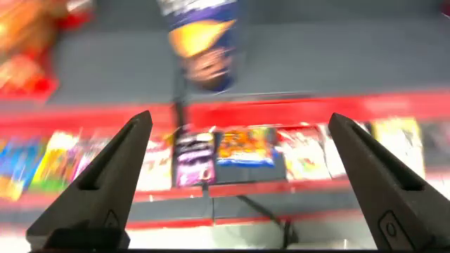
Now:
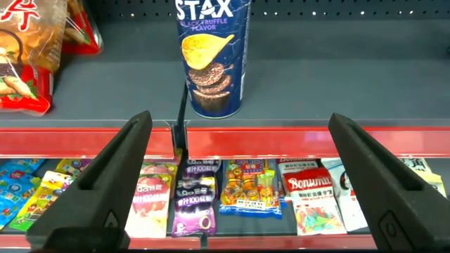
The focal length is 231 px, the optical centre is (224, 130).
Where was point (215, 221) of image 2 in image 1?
[214, 172]
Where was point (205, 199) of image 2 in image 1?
[204, 153]
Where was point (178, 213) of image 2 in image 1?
[181, 167]
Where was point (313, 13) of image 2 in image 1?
out of view
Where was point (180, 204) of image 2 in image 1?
[181, 159]
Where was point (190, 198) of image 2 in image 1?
[190, 153]
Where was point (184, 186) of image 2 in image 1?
[183, 142]
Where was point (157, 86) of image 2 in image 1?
[153, 59]
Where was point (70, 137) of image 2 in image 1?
[79, 116]
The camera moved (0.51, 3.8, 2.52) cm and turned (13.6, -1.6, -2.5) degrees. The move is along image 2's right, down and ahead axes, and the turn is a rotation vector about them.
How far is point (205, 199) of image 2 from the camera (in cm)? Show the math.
Same point in image 1: (204, 153)
Lens distortion: small
With the camera's turn undone = (204, 153) rotated by (-13.6, 1.6, 2.5) degrees = (207, 210)
Disparity in y = 210 - 199 = 11 px
Pixels from centre = 210 - 130 = 80 px
Depth = (focal length × move down - pixels from centre × move ahead) / disparity = (231 × 3.8 - 80 × 2.52) / 11 = (877.8 - 201.6) / 11 = 676.2 / 11 = 61.5 cm
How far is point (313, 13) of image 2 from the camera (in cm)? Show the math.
Same point in image 1: out of view, so can't triangulate
Depth ≈ 46.2 cm
